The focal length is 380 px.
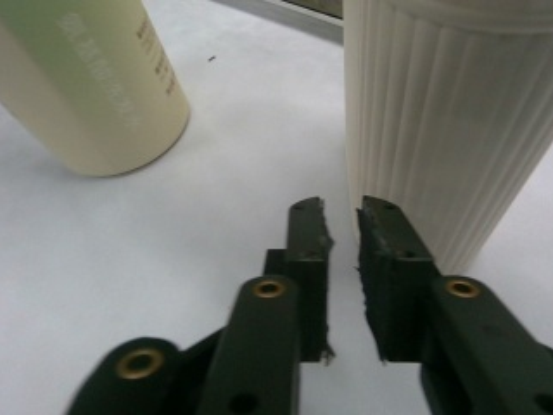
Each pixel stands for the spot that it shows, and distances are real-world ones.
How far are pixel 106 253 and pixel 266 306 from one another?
0.143 meters

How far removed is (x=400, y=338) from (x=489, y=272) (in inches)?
3.87

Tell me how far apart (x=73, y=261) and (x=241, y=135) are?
10.4cm

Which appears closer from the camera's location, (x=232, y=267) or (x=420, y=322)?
(x=420, y=322)

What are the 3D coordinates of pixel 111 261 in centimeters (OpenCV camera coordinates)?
(-7.7, 2.6, 18.2)

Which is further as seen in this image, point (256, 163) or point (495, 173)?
point (256, 163)

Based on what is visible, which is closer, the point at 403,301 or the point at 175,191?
the point at 403,301

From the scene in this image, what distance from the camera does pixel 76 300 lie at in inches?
6.88

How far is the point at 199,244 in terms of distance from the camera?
0.590ft

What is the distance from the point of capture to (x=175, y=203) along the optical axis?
0.194 metres

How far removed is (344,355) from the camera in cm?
14.4

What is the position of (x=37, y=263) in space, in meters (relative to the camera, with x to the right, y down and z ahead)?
(-0.114, 0.027, 0.188)

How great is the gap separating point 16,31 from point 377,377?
0.180 metres

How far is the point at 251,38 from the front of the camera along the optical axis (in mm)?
259

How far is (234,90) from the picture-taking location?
23.3 cm

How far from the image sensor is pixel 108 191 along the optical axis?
0.206 metres

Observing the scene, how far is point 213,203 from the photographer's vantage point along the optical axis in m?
0.191

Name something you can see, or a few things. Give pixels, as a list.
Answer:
- ribbed cream bottle [470, 121]
